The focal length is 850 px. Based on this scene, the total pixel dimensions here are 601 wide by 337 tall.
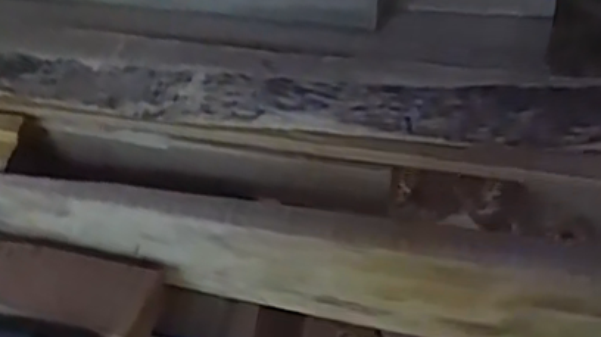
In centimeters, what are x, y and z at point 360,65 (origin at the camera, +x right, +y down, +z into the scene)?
(3.4, -6.2, 52.3)

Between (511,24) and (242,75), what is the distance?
19.1 cm

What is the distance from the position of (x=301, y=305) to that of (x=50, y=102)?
217 mm

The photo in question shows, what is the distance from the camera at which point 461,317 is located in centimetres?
45.4

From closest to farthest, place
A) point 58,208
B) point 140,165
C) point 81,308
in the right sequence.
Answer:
point 81,308, point 58,208, point 140,165

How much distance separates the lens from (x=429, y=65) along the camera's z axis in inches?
20.73

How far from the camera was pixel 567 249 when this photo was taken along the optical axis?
0.455m

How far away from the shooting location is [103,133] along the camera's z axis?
0.546 metres

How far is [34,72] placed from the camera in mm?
551

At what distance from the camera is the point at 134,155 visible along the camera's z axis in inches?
21.42

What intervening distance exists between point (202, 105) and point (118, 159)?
71mm

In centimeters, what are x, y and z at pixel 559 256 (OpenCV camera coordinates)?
(12.9, 4.5, 45.3)

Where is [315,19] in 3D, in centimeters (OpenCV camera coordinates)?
(0.9, -10.3, 59.9)

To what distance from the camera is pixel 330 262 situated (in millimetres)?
458

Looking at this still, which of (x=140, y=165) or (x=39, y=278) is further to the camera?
(x=140, y=165)

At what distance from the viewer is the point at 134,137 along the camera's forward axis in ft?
1.768

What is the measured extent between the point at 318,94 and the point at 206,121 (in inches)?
2.79

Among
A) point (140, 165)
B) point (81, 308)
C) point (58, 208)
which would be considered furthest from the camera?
point (140, 165)

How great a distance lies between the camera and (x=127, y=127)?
21.21 inches

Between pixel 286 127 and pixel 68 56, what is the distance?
0.155 m

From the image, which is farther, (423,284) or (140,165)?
(140,165)

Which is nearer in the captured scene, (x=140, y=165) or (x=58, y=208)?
(x=58, y=208)
